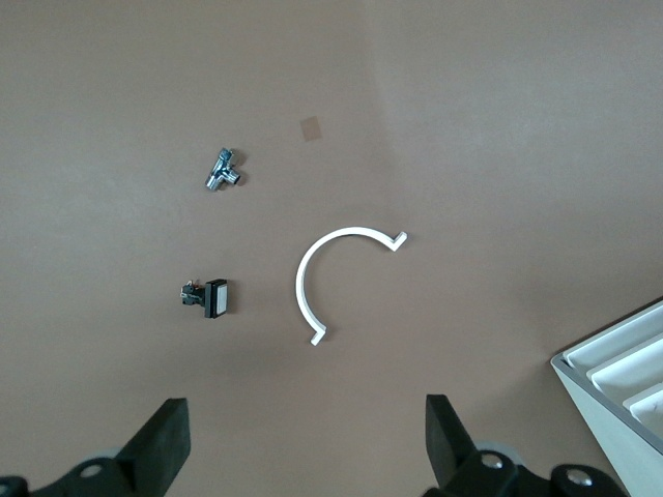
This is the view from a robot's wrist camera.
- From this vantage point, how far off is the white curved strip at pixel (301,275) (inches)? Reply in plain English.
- The white curved strip at pixel (301,275) sits about 21.6 inches away.
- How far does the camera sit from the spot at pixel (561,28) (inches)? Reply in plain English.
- Maybe 20.0 inches.
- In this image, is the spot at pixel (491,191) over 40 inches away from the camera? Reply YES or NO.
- NO
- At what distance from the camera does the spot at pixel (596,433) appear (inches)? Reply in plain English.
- The camera is 21.4 inches from the spot at pixel (596,433).
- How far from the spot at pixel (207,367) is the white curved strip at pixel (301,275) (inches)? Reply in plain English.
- Roughly 8.0 inches in a straight line.
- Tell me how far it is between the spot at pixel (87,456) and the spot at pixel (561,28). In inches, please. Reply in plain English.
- Best guess: 35.8 inches.
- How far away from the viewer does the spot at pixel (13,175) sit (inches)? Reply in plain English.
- The spot at pixel (13,175) sits about 22.6 inches away.
